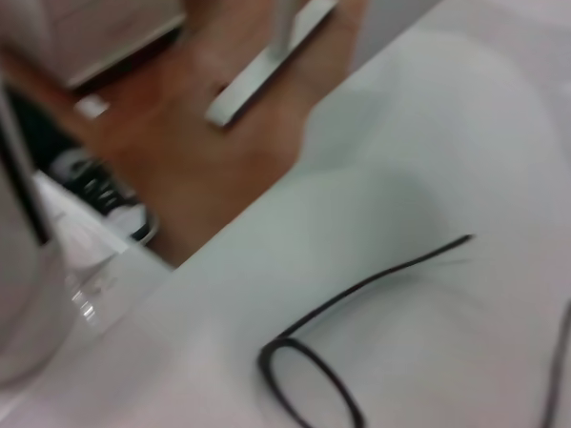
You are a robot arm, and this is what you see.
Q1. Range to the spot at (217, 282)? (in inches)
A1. Its depth is about 13.4 inches.

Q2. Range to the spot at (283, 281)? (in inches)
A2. Its depth is about 13.7 inches.

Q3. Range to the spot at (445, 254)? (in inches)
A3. Its depth is about 14.9 inches.

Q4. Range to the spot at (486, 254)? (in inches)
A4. Its depth is about 15.1 inches.

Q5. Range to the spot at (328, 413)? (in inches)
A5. Its depth is about 12.4 inches.

